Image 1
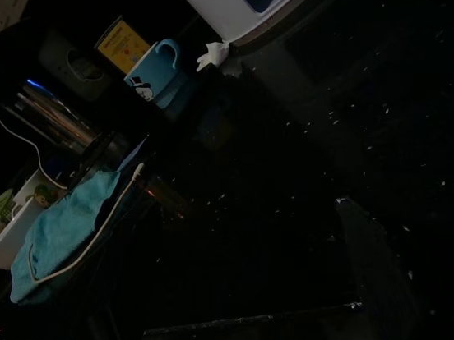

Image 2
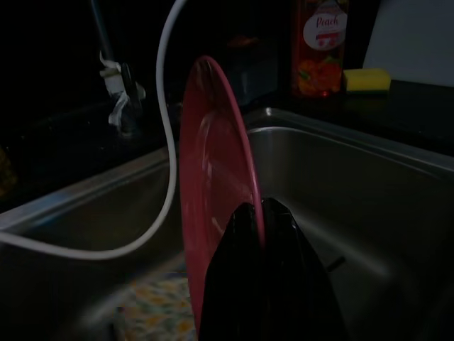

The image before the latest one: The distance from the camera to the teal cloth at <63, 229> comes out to 17.6 in.
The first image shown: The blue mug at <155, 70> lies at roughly 20.8 in from the camera.
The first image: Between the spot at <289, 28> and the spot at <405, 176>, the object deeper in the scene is the spot at <289, 28>.
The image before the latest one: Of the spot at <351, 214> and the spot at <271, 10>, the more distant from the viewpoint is the spot at <271, 10>.
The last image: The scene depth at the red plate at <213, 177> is 7.5 in.
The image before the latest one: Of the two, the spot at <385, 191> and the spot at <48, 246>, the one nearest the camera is the spot at <385, 191>.
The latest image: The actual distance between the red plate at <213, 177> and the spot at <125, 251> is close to 11.0 in.
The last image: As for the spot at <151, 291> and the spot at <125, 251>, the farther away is the spot at <151, 291>.
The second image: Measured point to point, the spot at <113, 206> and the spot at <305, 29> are 16.5 in apart.
